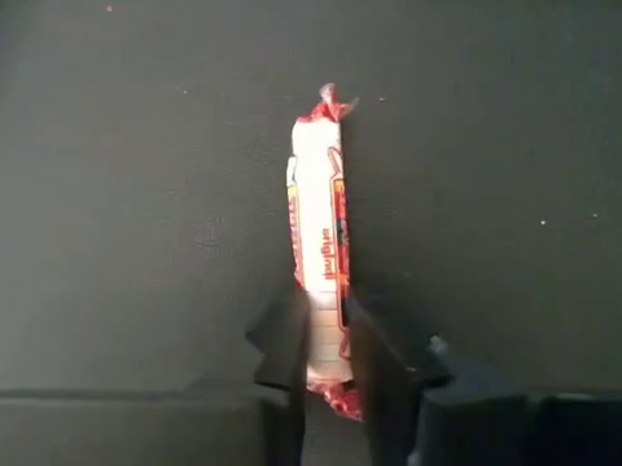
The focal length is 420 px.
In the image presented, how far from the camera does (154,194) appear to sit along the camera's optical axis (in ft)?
0.343

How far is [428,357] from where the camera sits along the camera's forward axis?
0.068 meters

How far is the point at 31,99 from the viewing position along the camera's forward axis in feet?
0.342

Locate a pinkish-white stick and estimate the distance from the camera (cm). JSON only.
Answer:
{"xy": [319, 264], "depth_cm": 9.7}

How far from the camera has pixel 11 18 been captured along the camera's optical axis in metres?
0.105

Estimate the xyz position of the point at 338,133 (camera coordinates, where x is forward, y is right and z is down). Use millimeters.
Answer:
(103, 7, -24)

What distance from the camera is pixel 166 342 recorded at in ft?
0.339

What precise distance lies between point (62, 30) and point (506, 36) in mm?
114

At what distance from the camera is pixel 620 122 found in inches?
4.28

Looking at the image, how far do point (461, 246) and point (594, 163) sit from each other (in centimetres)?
3.9

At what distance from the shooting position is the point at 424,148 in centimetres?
10.7

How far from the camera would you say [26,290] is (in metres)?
0.103

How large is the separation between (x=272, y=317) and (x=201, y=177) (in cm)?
4.3

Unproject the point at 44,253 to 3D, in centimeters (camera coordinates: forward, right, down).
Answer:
(10.3, -6.8, 0.5)

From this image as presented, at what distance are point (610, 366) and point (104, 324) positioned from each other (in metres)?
0.125
